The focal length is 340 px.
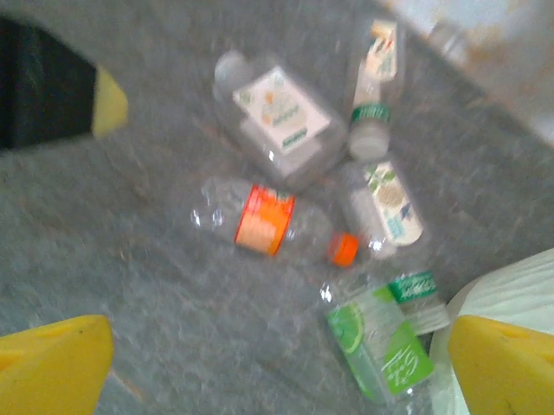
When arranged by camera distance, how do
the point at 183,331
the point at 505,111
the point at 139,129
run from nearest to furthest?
the point at 183,331, the point at 139,129, the point at 505,111

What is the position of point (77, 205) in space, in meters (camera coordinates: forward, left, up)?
(0.352, 0.213, -0.001)

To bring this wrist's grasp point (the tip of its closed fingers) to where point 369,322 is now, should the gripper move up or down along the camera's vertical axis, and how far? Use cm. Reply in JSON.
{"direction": "down", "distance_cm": 5.7}

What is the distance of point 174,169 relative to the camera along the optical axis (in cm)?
36.9

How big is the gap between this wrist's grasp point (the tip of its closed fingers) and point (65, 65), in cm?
16.4

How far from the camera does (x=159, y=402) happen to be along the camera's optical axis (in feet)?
0.953

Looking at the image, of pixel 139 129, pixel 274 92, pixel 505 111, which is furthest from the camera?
pixel 505 111

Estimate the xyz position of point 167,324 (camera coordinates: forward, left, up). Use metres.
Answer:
(0.313, 0.105, -0.112)

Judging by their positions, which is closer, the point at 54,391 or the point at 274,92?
the point at 54,391

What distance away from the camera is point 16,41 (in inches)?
5.91

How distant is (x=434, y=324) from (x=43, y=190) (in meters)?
0.404

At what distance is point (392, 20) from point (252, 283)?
1.309ft

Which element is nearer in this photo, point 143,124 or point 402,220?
point 402,220

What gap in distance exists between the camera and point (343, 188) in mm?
367

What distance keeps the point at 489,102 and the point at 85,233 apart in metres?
0.491

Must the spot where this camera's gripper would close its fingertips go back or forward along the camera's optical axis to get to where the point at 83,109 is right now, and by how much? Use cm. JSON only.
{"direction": "forward", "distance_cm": 8.1}

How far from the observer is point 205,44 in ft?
1.423

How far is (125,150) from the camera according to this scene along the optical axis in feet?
1.234

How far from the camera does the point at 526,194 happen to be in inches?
14.69

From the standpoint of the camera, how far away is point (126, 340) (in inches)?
12.09

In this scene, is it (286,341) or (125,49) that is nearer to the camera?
(286,341)

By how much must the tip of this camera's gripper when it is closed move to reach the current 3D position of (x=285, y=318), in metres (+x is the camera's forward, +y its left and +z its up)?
(0.225, -0.004, -0.072)

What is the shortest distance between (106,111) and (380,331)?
24.2cm

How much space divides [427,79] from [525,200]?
7.24 inches

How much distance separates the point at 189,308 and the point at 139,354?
57mm

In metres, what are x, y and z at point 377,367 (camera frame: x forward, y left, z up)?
(0.253, -0.073, -0.123)

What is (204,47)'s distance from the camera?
432mm
